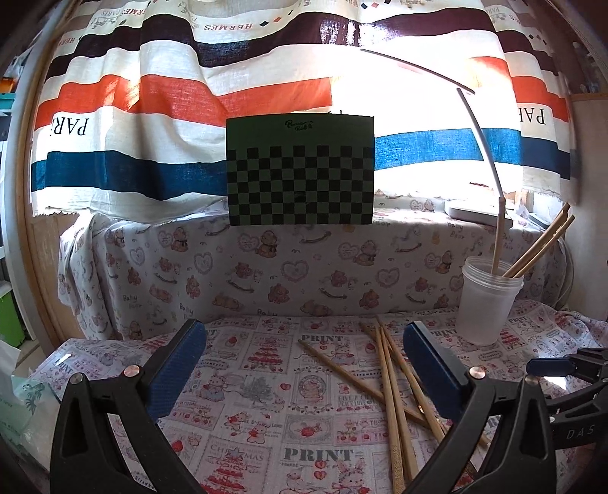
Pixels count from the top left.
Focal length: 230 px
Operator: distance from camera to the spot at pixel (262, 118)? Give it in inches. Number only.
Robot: 9.1
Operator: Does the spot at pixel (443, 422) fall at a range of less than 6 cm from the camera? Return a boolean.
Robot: false
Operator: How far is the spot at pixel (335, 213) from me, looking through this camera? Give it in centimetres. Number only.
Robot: 27.0
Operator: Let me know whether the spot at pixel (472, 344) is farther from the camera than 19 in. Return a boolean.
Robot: false
